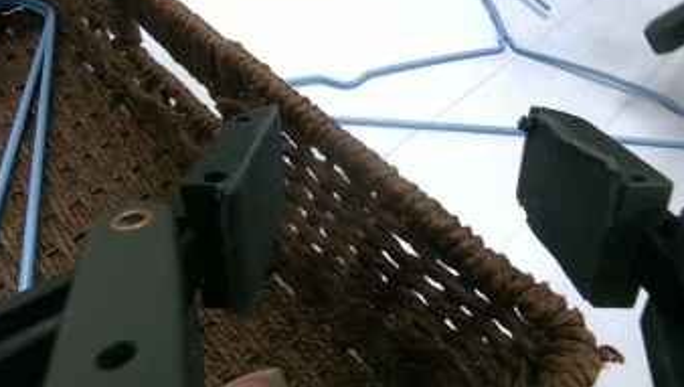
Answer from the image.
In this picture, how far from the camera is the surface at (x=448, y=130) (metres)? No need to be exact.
0.30 m

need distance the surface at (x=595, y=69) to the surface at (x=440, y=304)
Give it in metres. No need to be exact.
0.32 m

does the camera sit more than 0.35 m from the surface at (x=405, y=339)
nope

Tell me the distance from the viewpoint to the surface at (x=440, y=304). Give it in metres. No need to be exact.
0.13 m

